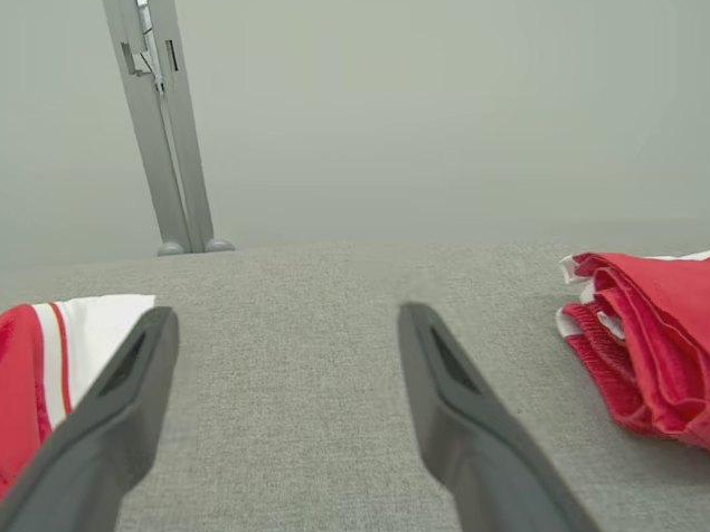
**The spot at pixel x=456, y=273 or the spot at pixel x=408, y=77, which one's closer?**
The spot at pixel x=456, y=273

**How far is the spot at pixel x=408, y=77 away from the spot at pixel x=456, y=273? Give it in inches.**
13.8 in

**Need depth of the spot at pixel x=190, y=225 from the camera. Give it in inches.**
29.1 in

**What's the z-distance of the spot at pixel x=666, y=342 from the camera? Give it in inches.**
10.4 in

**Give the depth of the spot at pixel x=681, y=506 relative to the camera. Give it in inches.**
9.5 in

